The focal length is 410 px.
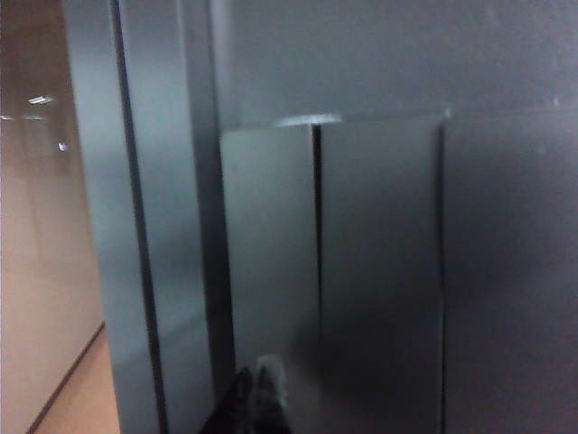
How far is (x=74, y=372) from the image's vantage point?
2.517m

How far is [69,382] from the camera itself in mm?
2414

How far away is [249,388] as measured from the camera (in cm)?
8.9

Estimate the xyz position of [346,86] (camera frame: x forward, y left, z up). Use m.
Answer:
(0.102, -0.013, 0.032)

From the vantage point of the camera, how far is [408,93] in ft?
0.318

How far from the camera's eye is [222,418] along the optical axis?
0.079 m

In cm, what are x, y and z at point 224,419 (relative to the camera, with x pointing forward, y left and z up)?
(7.9, 1.3, -3.9)

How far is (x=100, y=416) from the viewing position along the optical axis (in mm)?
2080

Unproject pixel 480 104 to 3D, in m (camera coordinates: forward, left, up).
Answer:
(0.092, -0.042, 0.025)

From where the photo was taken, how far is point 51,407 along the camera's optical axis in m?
2.175

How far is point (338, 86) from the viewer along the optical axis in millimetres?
102

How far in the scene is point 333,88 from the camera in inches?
4.05
